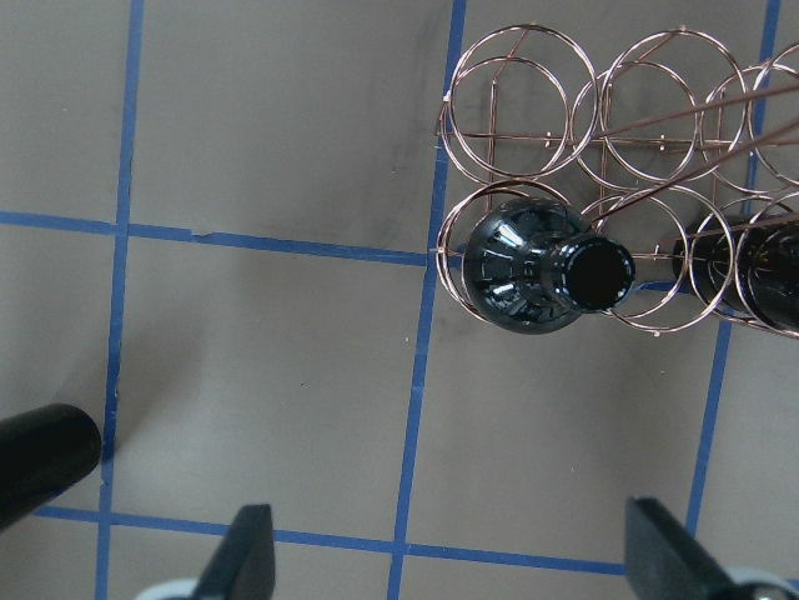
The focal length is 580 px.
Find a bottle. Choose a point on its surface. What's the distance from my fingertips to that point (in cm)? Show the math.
Where the fingertips would meet: at (446, 513), depth ≈ 16.0 cm
Bottle: at (539, 269), depth ≈ 24.3 cm
Forward = object depth − fingertip depth = 24.3 − 16.0 = 8.3 cm
Right of the fingertips ≈ 4.5 cm
Down from the fingertips ≈ -7.1 cm
Total distance = √(forward² + right² + down²) = √(8.3² + 4.5² + (-7.1)²) = 11.8 cm
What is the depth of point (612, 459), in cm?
47.0
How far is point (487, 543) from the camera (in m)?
0.478
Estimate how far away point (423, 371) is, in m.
0.463
